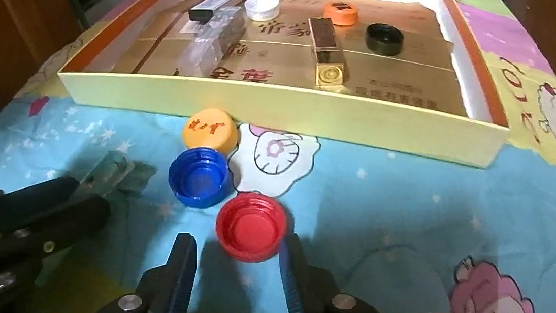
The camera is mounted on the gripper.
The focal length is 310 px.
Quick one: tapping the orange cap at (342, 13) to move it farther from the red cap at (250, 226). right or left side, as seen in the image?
left
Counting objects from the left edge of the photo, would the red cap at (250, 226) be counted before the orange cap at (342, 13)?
yes
